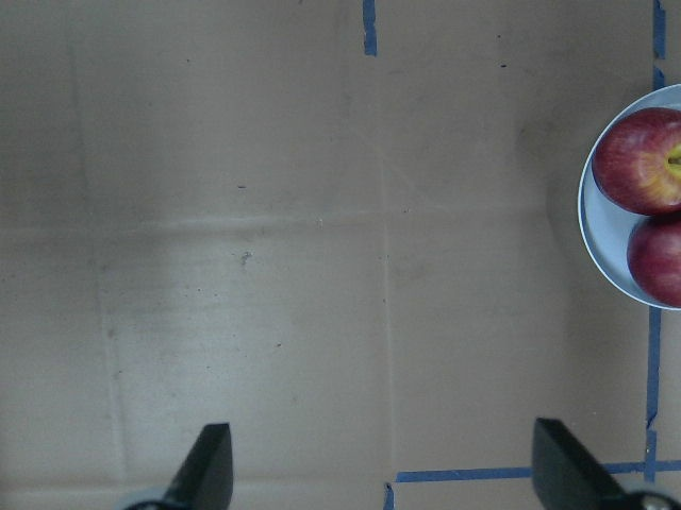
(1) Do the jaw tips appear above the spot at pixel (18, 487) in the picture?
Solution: Yes.
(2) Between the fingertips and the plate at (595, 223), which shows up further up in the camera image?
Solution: The plate at (595, 223).
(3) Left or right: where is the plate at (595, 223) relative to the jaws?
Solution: Right.
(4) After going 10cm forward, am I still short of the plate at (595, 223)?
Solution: Yes.
